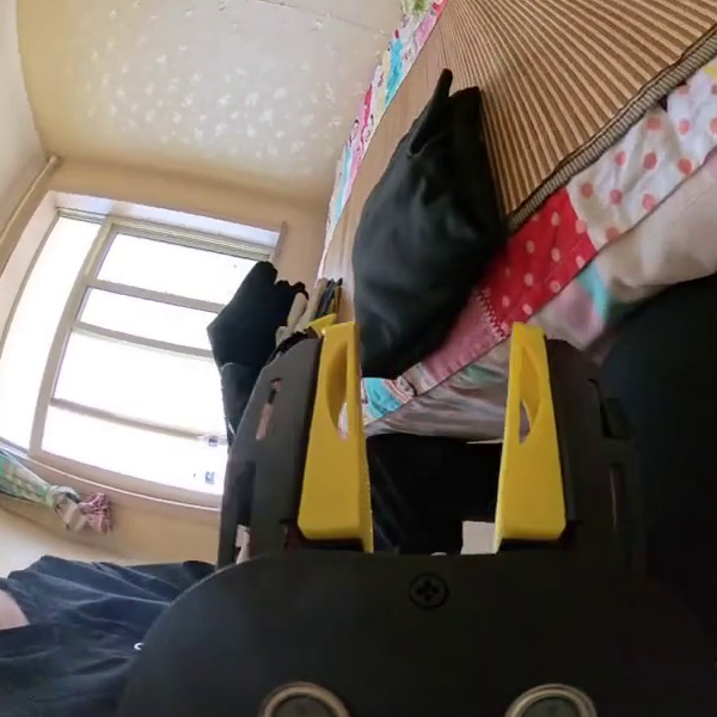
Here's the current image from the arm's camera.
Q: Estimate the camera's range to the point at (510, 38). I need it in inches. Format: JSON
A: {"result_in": 10.0}
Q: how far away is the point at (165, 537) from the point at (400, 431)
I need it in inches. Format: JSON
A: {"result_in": 70.1}
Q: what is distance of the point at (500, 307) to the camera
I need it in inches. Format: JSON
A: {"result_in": 9.9}
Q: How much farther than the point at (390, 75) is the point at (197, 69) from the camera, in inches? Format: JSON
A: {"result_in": 15.6}
